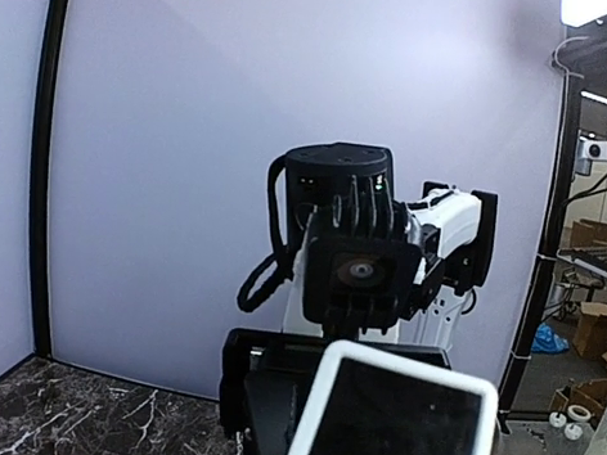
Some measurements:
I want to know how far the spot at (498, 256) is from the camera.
Approximately 76.6 centimeters.
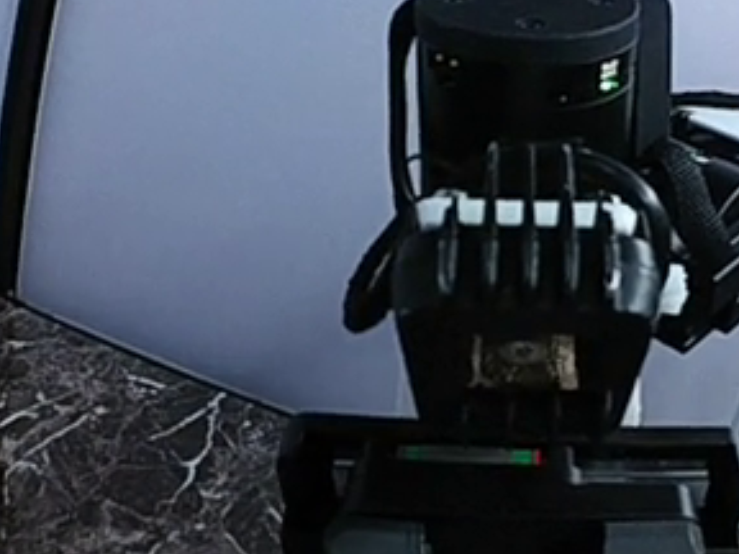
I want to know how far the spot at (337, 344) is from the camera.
Approximately 88.4 centimeters.
